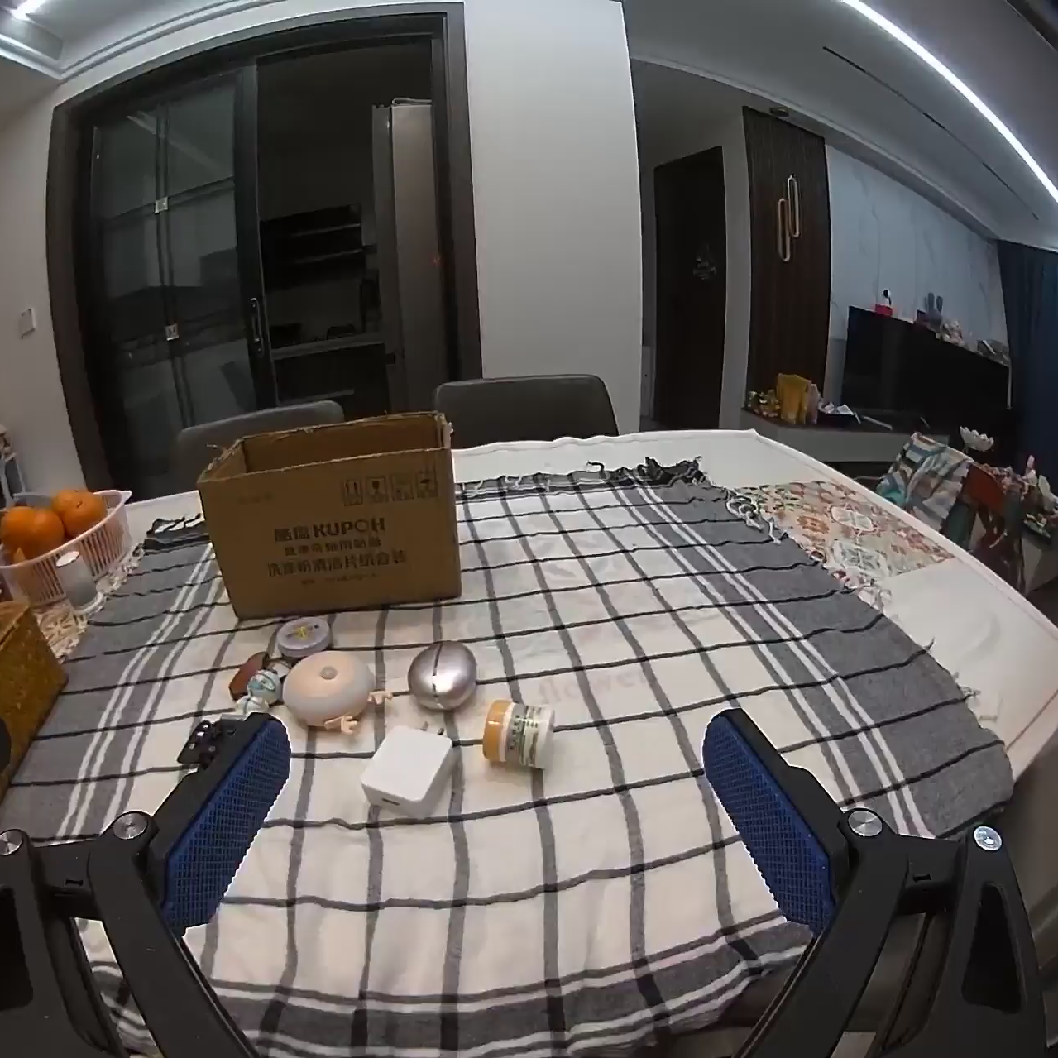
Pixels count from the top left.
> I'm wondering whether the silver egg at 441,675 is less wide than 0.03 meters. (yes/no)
No
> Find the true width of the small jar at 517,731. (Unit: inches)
I'd estimate 1.6 inches.
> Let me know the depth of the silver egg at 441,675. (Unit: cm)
The camera is 36.0 centimeters from the silver egg at 441,675.
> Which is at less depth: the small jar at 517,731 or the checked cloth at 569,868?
Pretty sure it's the checked cloth.
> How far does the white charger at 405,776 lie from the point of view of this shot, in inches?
11.4 inches, roughly.
